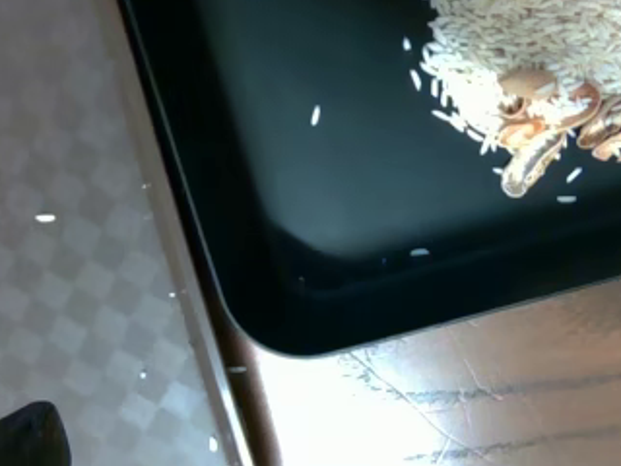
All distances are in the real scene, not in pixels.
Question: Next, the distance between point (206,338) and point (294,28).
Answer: 11.7 cm.

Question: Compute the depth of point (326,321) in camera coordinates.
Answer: 21.8 cm.

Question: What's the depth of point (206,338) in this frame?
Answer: 23.8 cm.

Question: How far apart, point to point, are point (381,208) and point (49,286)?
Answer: 12.9 cm.

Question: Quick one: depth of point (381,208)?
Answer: 22.5 cm.

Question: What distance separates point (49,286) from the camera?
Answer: 24.7 cm.

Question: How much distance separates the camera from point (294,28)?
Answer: 21.9 cm.

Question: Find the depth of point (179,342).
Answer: 24.3 cm.

